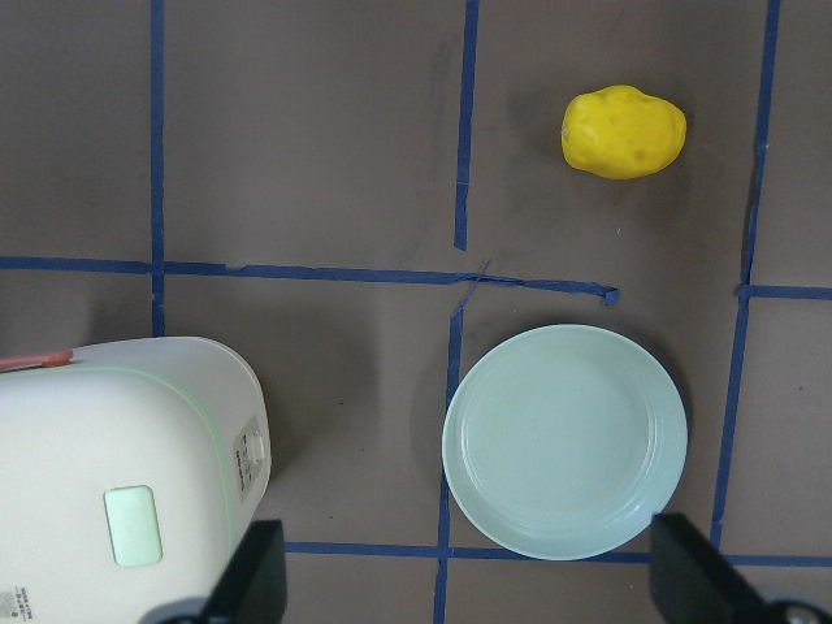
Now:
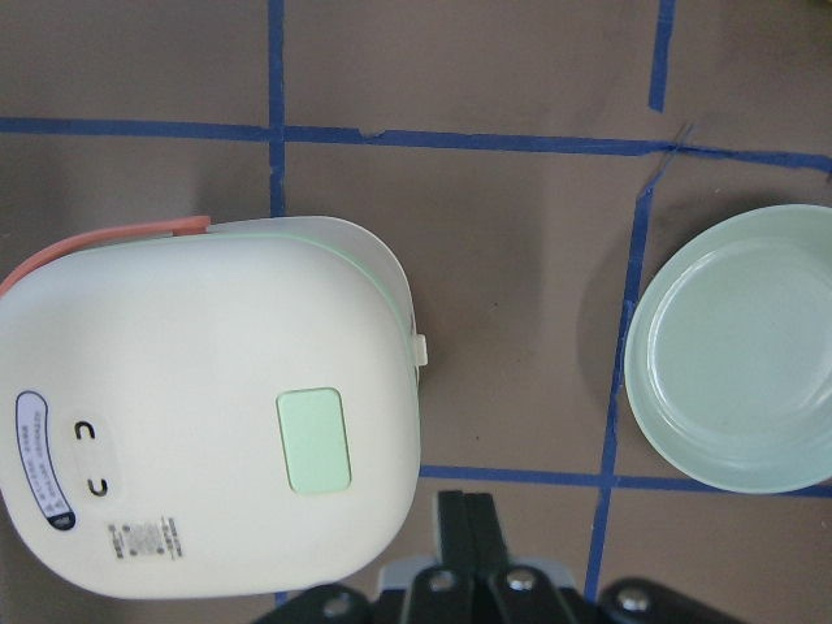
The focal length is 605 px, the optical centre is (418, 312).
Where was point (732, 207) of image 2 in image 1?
[527, 323]
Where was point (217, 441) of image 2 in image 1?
[59, 527]
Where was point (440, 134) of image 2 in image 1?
[290, 268]
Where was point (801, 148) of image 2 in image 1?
[576, 278]
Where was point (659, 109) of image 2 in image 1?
[463, 249]
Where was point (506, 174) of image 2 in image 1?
[344, 299]
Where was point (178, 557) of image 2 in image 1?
[29, 618]
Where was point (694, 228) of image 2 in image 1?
[498, 340]
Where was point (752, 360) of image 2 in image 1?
[552, 448]
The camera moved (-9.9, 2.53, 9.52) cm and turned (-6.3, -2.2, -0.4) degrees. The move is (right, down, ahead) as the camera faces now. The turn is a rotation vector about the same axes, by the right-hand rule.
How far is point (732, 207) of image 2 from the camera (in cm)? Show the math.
In image 1: (527, 323)
Lens distortion: small
Without the rotation = (527, 323) rotated by (6.3, 2.2, 0.4) degrees = (552, 257)
Shift in x = 552 - 732 = -180 px
Pixels from centre = 552 - 418 = 134 px
Depth = (focal length * move right - pixels from centre * move ahead) / shift = (605 * (-9.9) - 134 * 9.52) / (-180) = (-5989.5 - 1275.68) / (-180) = -7265.18 / (-180) = 40.4 cm
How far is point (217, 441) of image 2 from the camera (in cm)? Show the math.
In image 1: (59, 527)
Lens distortion: small
Without the rotation = (59, 527) rotated by (6.3, 2.2, 0.4) degrees = (99, 449)
Shift in x = 99 - 217 = -118 px
Pixels from centre = 99 - 418 = -319 px
Depth = (focal length * move right - pixels from centre * move ahead) / shift = (605 * (-9.9) - (-319) * 9.52) / (-118) = (-5989.5 - (-3036.88)) / (-118) = -2952.62 / (-118) = 25.0 cm
